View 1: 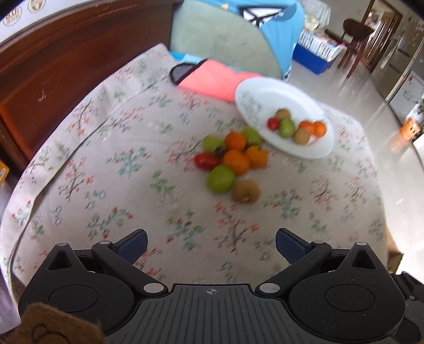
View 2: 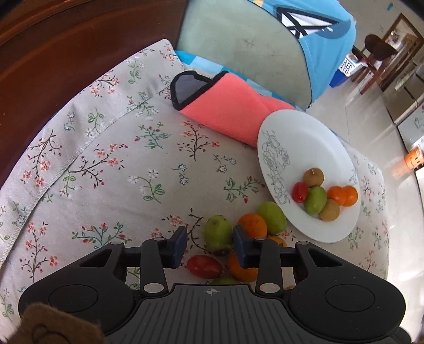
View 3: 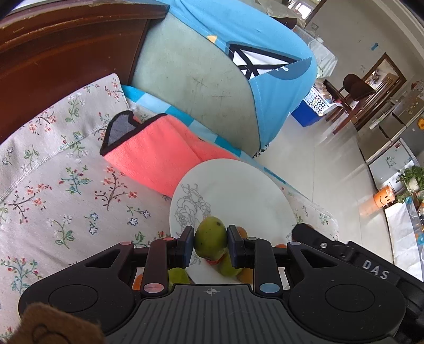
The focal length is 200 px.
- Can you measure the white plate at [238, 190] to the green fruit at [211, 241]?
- Approx. 0.165 metres.
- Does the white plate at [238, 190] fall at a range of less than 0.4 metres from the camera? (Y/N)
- Y.
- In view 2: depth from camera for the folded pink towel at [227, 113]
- Approx. 0.241 metres.
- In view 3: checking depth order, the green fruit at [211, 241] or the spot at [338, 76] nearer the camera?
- The green fruit at [211, 241].
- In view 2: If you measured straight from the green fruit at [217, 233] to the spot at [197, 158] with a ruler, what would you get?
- Approx. 0.094 metres.
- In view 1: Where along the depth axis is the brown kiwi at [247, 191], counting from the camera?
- Approx. 0.217 metres.
